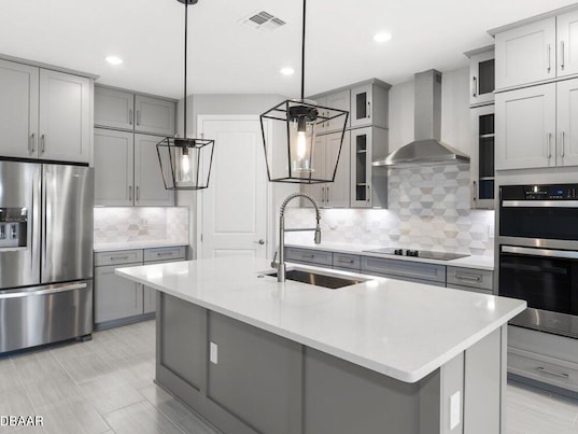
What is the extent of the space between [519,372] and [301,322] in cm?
222

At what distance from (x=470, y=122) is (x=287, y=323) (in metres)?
2.72

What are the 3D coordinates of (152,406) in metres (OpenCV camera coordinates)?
(-0.92, 1.28, 2.70)

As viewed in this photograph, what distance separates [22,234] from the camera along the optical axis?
11.7ft

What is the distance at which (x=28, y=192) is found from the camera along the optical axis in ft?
11.8

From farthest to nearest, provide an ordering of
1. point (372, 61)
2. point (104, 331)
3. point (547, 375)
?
point (104, 331) > point (372, 61) > point (547, 375)

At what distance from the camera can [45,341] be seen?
3722 mm

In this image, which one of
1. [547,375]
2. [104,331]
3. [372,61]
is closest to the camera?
[547,375]

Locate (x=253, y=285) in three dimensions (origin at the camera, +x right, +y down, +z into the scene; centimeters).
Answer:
(-20, 40, 229)

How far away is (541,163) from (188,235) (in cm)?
383

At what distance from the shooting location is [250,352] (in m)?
2.13

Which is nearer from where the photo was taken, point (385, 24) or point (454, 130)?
point (385, 24)

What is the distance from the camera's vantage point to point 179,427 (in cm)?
244

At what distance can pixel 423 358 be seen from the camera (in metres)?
1.21

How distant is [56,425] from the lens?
249cm

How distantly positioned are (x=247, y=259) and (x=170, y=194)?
225 centimetres

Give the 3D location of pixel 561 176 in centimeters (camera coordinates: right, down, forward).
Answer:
(191, -29, 268)

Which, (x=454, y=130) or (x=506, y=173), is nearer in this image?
(x=506, y=173)

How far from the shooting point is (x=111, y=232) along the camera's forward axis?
16.1 ft

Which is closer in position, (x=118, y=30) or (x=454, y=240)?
(x=118, y=30)

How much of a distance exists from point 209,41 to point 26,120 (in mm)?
1915

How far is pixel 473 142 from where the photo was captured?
3.34 metres

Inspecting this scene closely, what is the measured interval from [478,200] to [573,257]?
2.92ft
